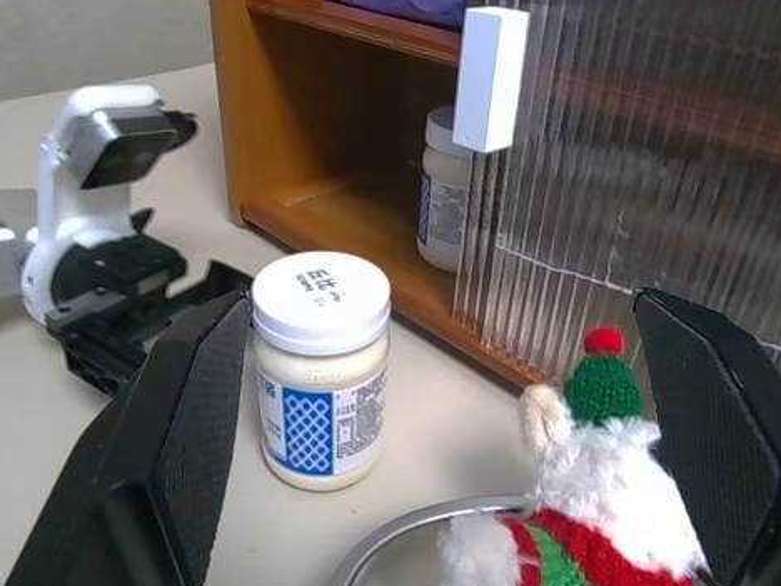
Operator: After rotating the picture a whole turn, is the toy on the left or right of the shelved bottle at (443, 192)?
Robot: Right
Operator: Which side border of the image, right or left, has more space between it and the toy?
Robot: Left
Operator: With the photo rotated by two full turns, is the table bottle at (319, 368) to the left or right of the shelved bottle at (443, 192)?
Robot: Left
Operator: If the toy and the shelved bottle at (443, 192) were slid sideways until both sat on one line of sight from the camera, which would block the view of the other, the toy or the shelved bottle at (443, 192)?
Robot: The toy
